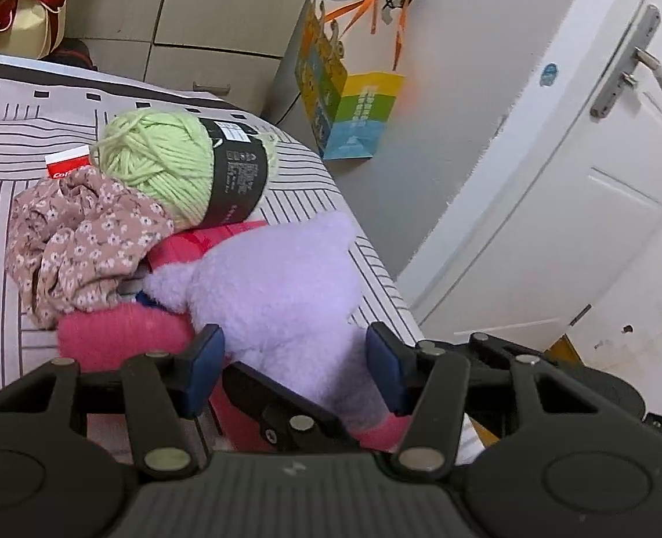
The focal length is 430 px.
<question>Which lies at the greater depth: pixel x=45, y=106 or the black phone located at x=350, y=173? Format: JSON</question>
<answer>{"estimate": null}</answer>
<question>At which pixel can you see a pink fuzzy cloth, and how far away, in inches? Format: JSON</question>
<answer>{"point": [118, 334], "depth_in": 7.1}</answer>
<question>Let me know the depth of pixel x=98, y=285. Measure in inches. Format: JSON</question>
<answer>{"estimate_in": 7.1}</answer>
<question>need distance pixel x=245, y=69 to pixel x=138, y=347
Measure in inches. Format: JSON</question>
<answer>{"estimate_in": 39.8}</answer>
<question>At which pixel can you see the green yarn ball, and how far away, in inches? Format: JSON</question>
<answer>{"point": [170, 159], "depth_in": 8.8}</answer>
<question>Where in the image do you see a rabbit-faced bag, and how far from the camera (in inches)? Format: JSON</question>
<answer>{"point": null, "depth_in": null}</answer>
